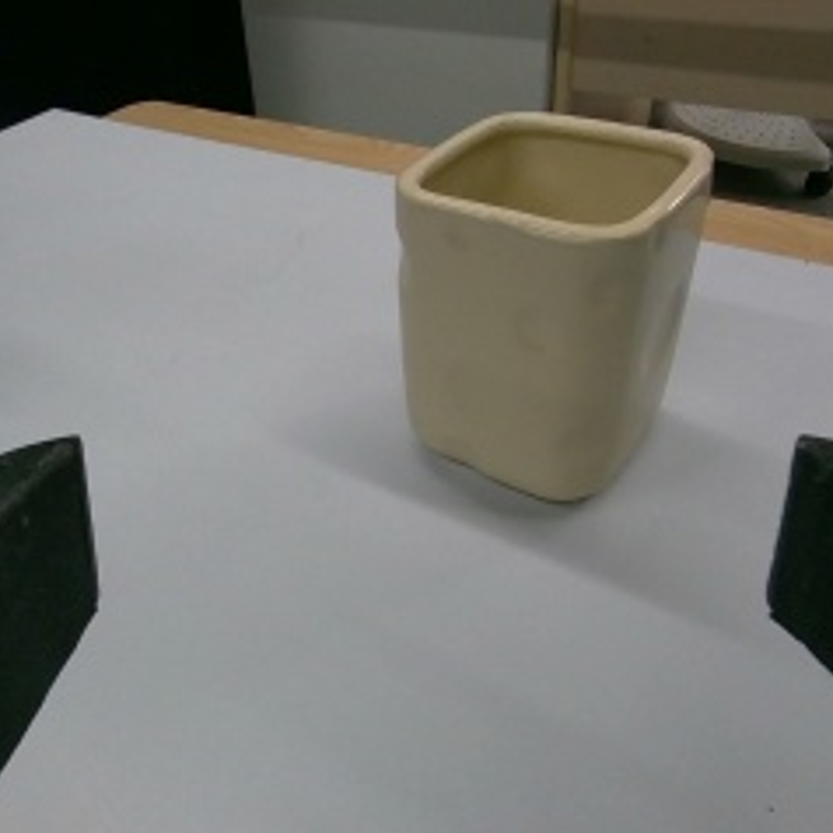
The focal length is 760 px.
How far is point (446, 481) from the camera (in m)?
0.281
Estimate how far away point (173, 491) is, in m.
0.289
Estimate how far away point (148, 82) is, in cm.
144.2
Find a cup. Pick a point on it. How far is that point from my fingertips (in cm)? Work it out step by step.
Where the fingertips would meet: at (422, 478), depth: about 11.2 cm
Cup: at (551, 306), depth: about 21.0 cm
Ahead = object depth - fingertip depth = 21.0 - 11.2 = 9.8 cm
Right of the fingertips: about 4.4 cm
Down from the fingertips: about -4.0 cm
Total distance = sqrt(ahead^2 + right^2 + down^2) = sqrt(9.8^2 + 4.4^2 + (-4.0)^2) = 11.5 cm
